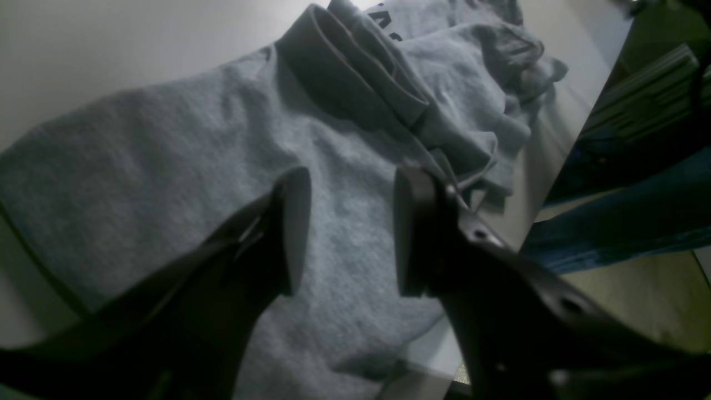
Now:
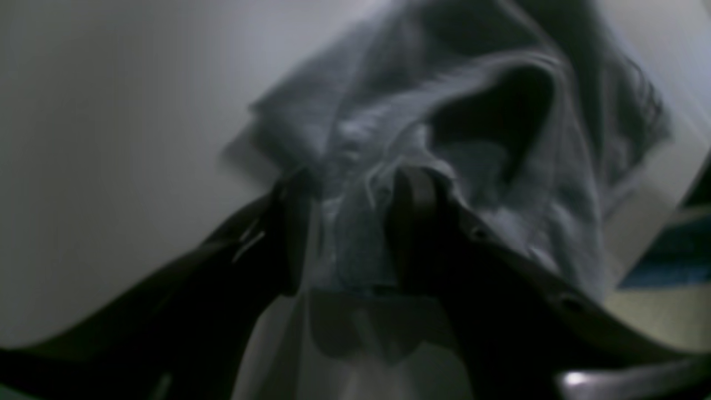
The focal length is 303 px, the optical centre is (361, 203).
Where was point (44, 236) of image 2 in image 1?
out of view
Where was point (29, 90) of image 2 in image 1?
out of view
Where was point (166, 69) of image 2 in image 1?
out of view
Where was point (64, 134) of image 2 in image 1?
out of view
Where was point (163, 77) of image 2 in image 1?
out of view
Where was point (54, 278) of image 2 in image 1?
out of view
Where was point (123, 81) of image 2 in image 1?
out of view
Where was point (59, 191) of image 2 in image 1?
out of view
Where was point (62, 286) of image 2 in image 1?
out of view
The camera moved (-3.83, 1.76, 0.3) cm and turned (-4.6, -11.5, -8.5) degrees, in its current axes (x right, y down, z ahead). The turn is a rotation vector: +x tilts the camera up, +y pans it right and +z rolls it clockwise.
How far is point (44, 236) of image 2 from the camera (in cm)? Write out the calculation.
Same point in image 1: out of view, so can't triangulate
Depth by eye ≈ 12.9 cm
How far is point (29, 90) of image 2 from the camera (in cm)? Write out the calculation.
Same point in image 1: out of view, so can't triangulate
Depth by eye ≈ 13.8 cm
